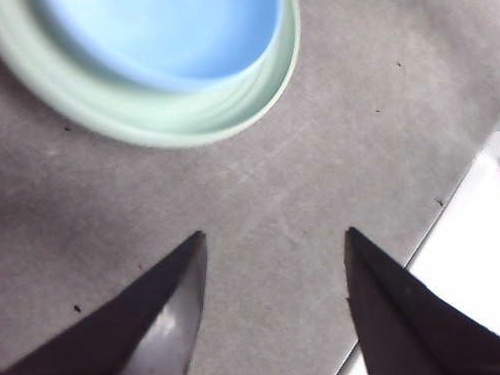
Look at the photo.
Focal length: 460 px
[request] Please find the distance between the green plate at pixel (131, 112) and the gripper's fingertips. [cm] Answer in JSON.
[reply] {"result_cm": 20.7}
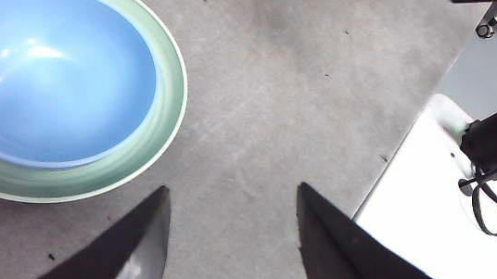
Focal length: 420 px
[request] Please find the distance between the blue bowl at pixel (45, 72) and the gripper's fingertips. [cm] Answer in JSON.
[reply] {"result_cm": 26.1}
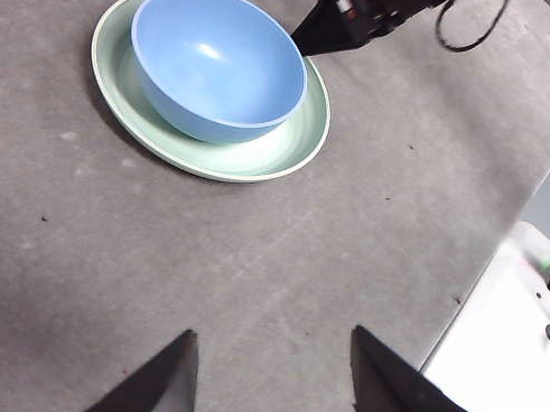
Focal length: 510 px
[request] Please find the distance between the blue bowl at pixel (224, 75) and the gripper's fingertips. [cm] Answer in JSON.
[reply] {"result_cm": 37.1}
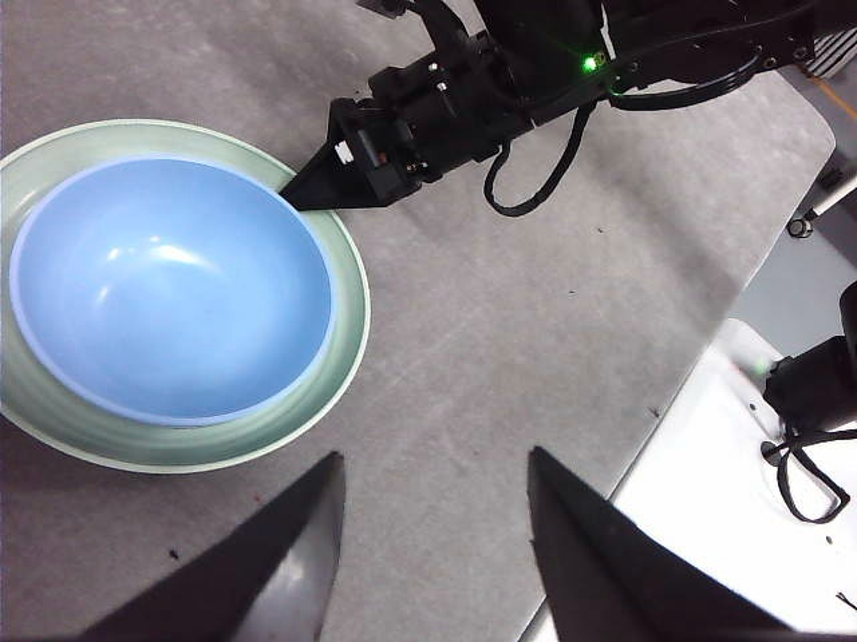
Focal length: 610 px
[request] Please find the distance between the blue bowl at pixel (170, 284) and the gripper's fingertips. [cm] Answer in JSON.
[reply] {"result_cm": 26.1}
